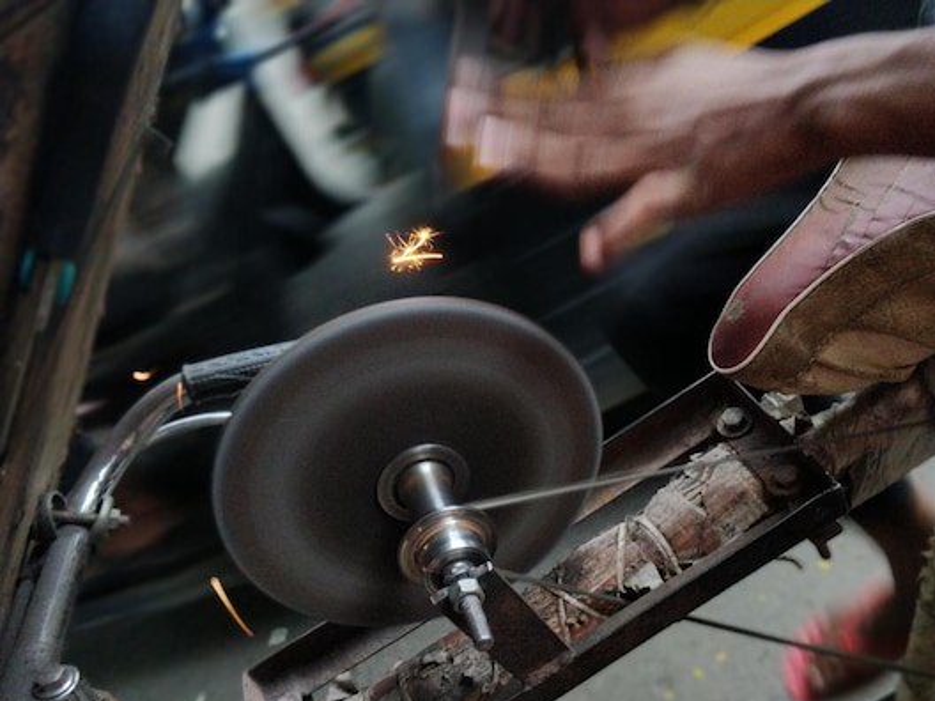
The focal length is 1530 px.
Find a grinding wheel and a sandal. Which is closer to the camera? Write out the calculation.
Grinding wheel: pixel (378, 418), depth ≈ 80.4 cm
Sandal: pixel (847, 639), depth ≈ 142.1 cm
Comparison: 80.4 < 142.1
Answer: grinding wheel
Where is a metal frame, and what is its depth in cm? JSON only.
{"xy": [546, 670], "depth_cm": 86.6}
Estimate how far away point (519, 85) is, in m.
0.77
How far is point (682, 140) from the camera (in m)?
0.76
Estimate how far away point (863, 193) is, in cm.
87.8
